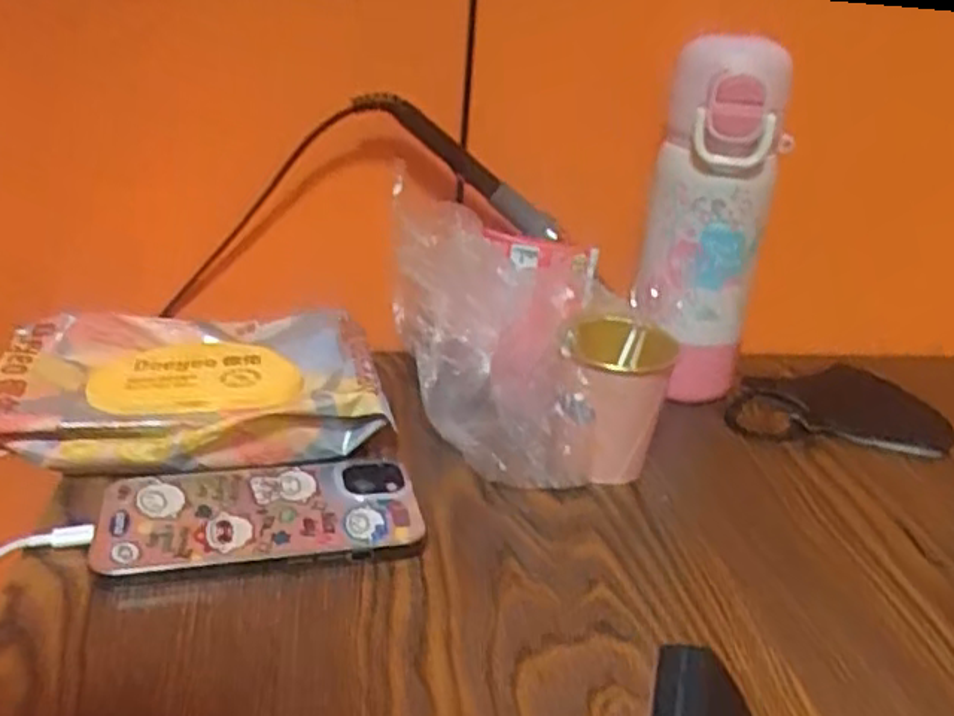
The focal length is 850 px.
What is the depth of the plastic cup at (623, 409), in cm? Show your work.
Opposite edges: (639, 320), (590, 482)
True span across the view ~ 9.4 cm
Apparent span = sqrt((639 - 590)**2 + (482 - 320)**2) = 169 px
Distance from the camera = focal length * true span / apparent span = 850 * 9.4 / 169 = 47.3 cm
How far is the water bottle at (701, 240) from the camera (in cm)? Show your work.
Opposite edges: (748, 35), (671, 400)
True span across the view ~ 21.9 cm
Apparent span = sqrt((748 - 671)**2 + (400 - 35)**2) = 373 px
Distance from the camera = focal length * true span / apparent span = 850 * 21.9 / 373 = 49.9 cm
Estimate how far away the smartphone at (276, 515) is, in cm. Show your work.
Opposite edges: (93, 530), (417, 500)
True span across the view ~ 15.7 cm
Apparent span = sqrt((417 - 93)**2 + (530 - 500)**2) = 325 px
Distance from the camera = focal length * true span / apparent span = 850 * 15.7 / 325 = 41.1 cm
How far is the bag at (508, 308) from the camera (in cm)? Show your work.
Opposite edges: (400, 167), (583, 483)
True span across the view ~ 20.9 cm
Apparent span = sqrt((583 - 400)**2 + (483 - 167)**2) = 365 px
Distance from the camera = focal length * true span / apparent span = 850 * 20.9 / 365 = 48.7 cm
